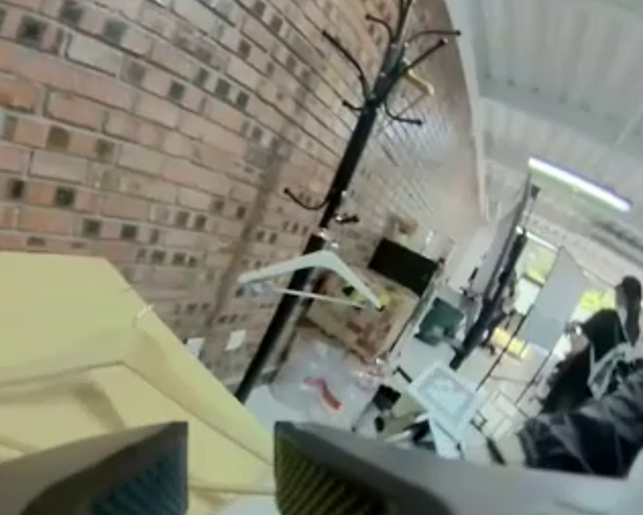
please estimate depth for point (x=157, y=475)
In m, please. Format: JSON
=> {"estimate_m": 0.062}
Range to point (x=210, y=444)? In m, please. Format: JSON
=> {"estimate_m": 0.304}
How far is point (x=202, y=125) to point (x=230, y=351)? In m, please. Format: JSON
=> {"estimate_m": 0.924}
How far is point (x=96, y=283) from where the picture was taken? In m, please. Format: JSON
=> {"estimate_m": 0.475}
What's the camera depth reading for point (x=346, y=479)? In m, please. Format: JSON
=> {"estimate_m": 0.065}
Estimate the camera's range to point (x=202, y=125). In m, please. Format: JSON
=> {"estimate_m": 0.677}
